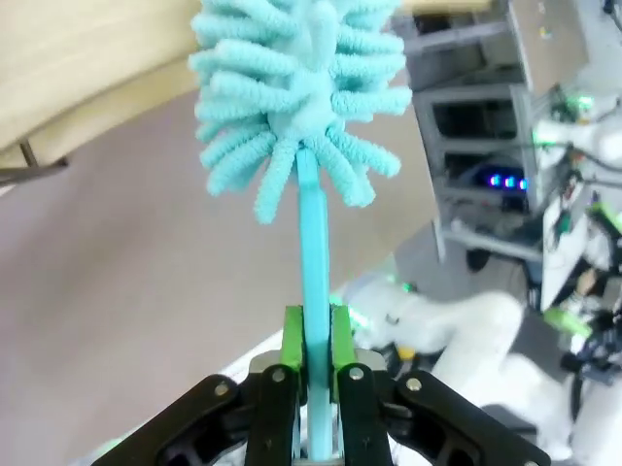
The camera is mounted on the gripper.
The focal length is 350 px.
Prompt: depth of the spot at pixel (430, 385)
Roughly is fine. Say it as you would aloud.
Response: four inches

Prompt: Which has the larger distance to the camera, the spot at pixel (398, 139) or the spot at pixel (210, 220)?
Response: the spot at pixel (398, 139)

Prompt: What depth does the camera see the spot at pixel (49, 358) at? Roughly is fine. Say it as you would aloud.
Response: sixteen inches

Prompt: Say the depth of the spot at pixel (475, 226). Roughly is fine. Say it as you would aloud.
Response: eighty-two inches

Prompt: Report the depth value at the spot at pixel (524, 38). Roughly is fine. Say it as you would aloud.
Response: forty-one inches

